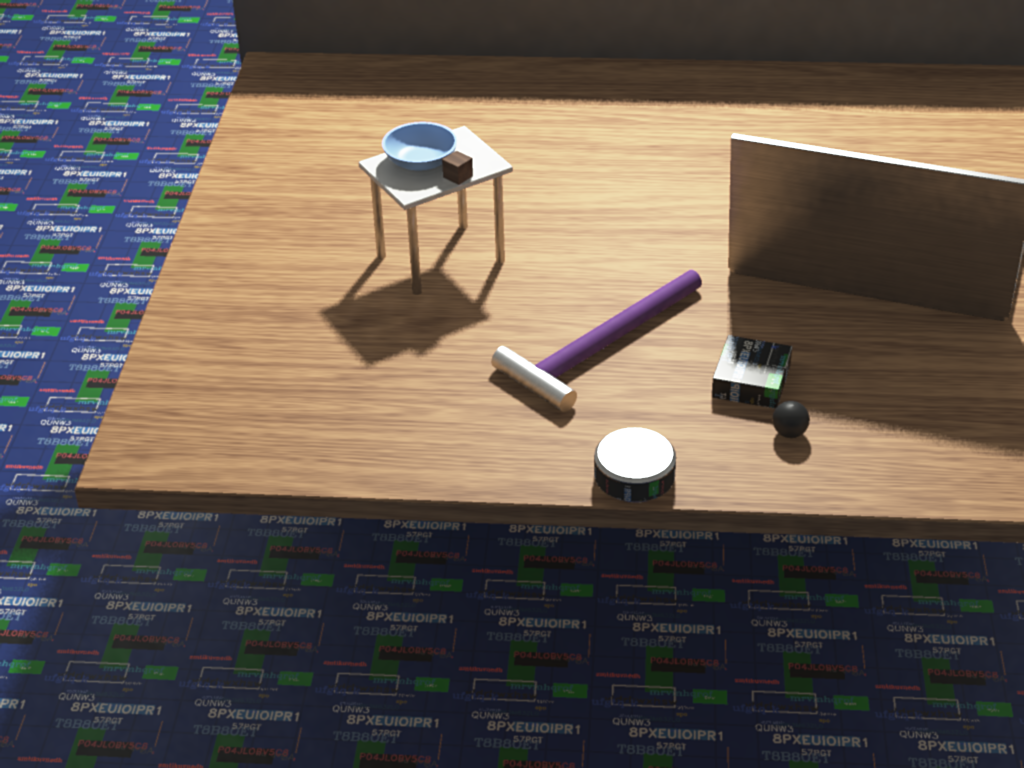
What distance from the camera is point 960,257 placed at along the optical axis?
1993 millimetres

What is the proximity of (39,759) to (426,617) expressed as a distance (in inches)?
22.31

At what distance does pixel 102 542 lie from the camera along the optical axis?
2686 millimetres

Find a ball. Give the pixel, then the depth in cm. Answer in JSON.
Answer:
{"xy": [791, 419], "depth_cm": 186.9}

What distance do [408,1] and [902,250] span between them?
868 millimetres

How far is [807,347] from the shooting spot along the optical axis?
2.016m

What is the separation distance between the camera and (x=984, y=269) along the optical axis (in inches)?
78.53

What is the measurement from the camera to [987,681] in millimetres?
2434

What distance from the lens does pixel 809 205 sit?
6.592 feet

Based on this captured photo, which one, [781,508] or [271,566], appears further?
[271,566]

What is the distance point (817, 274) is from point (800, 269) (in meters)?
0.021

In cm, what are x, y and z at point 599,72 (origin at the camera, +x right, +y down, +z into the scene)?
(12.5, -44.4, 251.5)

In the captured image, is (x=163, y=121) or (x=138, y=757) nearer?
(x=138, y=757)

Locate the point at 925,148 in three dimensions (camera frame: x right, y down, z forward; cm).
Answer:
(54.8, -31.2, 233.9)

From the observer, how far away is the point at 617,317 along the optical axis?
202.6 cm

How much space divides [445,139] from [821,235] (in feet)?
1.496

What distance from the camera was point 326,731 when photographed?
7.849 ft

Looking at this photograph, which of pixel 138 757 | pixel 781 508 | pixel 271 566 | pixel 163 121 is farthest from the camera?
pixel 163 121

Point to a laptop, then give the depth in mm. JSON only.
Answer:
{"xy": [875, 226], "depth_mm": 2000}
